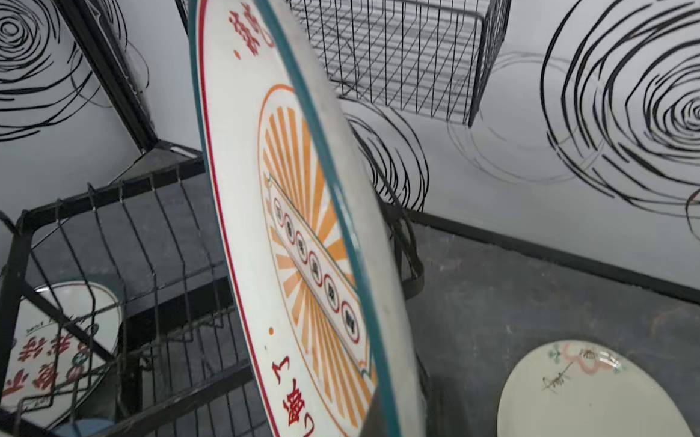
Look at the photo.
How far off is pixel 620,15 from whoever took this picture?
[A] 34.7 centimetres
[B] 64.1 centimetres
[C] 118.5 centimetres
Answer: [A]
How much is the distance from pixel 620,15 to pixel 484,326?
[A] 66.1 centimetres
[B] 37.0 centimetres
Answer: [B]
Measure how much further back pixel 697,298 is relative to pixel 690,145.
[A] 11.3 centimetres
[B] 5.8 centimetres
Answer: [A]
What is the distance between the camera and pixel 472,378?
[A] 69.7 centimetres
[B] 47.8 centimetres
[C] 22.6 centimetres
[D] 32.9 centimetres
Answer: [B]
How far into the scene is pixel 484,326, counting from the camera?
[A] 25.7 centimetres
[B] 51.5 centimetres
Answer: [B]
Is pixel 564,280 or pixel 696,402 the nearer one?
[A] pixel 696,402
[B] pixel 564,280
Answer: [A]
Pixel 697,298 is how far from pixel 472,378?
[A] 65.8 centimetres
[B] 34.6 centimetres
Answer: [B]
